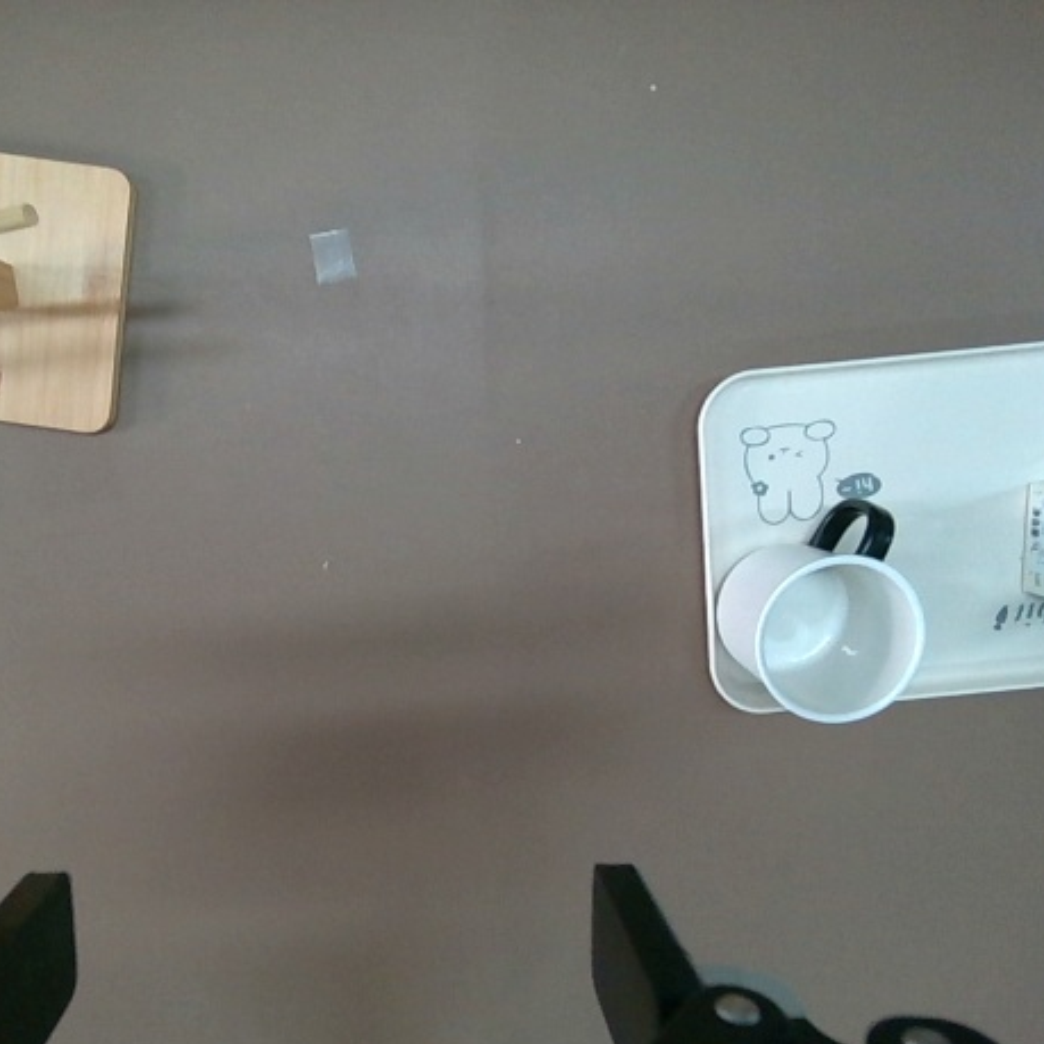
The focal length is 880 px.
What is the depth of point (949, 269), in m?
0.535
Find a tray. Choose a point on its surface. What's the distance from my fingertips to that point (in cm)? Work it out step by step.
Where the fingertips would meet: at (338, 889), depth ≈ 16.4 cm
Tray: at (940, 437), depth ≈ 54.9 cm
Ahead = object depth - fingertip depth = 54.9 - 16.4 = 38.5 cm
Right of the fingertips ≈ 35.3 cm
Down from the fingertips ≈ -13.6 cm
Distance = √(ahead² + right² + down²) = √(38.5² + 35.3² + (-13.6)²) = 54.0 cm
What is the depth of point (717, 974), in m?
0.602
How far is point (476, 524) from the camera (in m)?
0.563
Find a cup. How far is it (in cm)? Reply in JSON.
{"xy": [824, 624], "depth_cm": 56.8}
